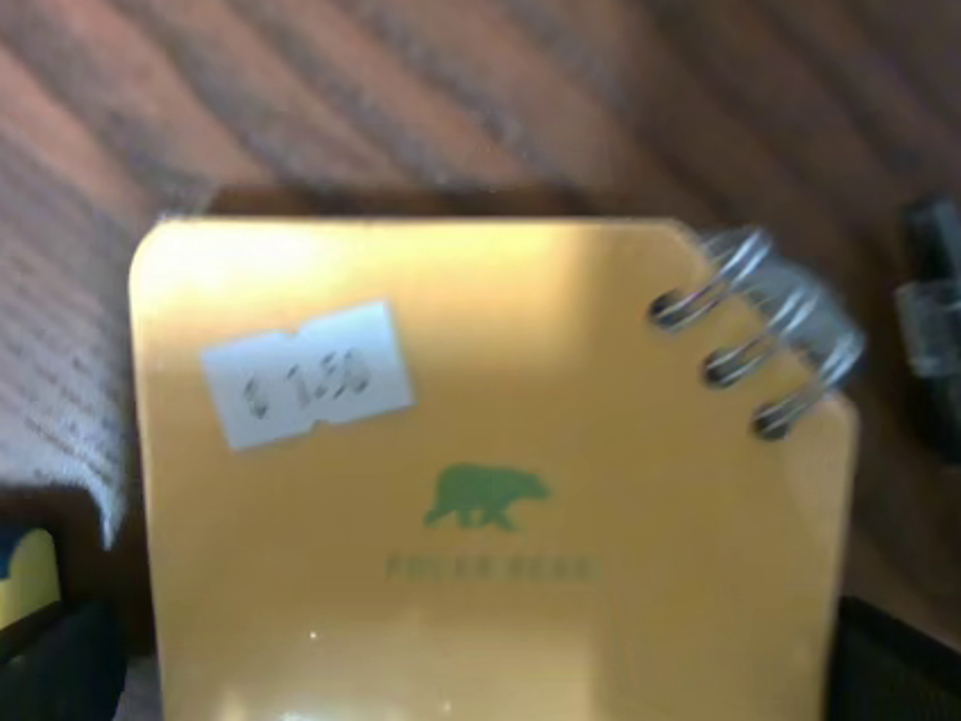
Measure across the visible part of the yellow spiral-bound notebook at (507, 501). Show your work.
True span: about 8.0 cm
Endpoints: (148, 501), (846, 501)
Apparent span = 846 - 148 = 698 px
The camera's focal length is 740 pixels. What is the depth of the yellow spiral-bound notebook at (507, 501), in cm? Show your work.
Depth = focal length * true span / apparent span = 740 * 8.0 / 698 = 8.5 cm
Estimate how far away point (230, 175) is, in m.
0.089
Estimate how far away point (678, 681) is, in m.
0.087
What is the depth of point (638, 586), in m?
0.085
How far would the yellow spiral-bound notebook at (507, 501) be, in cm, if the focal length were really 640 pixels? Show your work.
Depth = focal length * true span / apparent span = 640 * 8.0 / 698 = 7.3 cm
